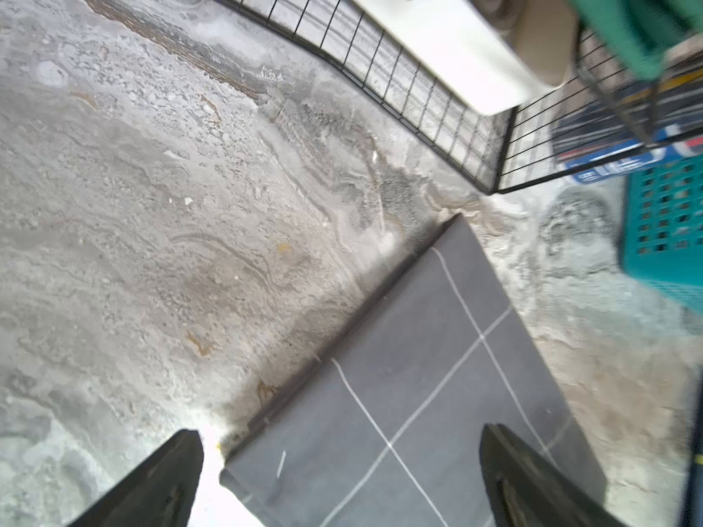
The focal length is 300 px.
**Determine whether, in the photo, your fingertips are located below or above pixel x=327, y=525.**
above

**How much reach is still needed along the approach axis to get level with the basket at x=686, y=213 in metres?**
0.170 m

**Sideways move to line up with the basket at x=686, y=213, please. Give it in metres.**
0.280 m to the right

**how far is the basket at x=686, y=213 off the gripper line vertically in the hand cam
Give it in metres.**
0.017 m up

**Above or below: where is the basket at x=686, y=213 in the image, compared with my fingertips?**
above

